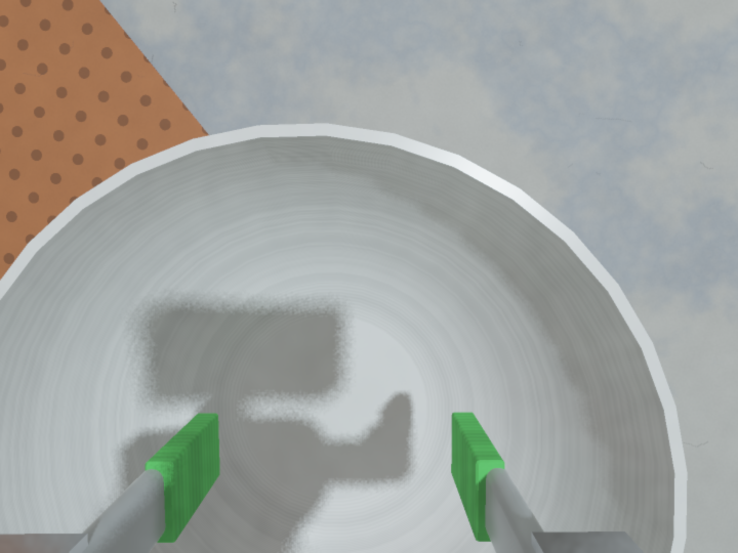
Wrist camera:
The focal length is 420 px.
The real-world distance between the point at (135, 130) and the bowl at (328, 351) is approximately 12.4 centimetres.
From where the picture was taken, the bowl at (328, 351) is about 17.6 centimetres away.
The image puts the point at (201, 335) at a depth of 16.7 centimetres.
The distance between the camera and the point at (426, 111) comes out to 17.5 centimetres.
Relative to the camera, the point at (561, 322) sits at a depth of 12.9 centimetres.
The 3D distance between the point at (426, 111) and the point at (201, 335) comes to 12.9 centimetres.
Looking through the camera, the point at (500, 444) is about 16.1 centimetres away.
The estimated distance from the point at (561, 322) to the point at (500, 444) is 6.1 centimetres.
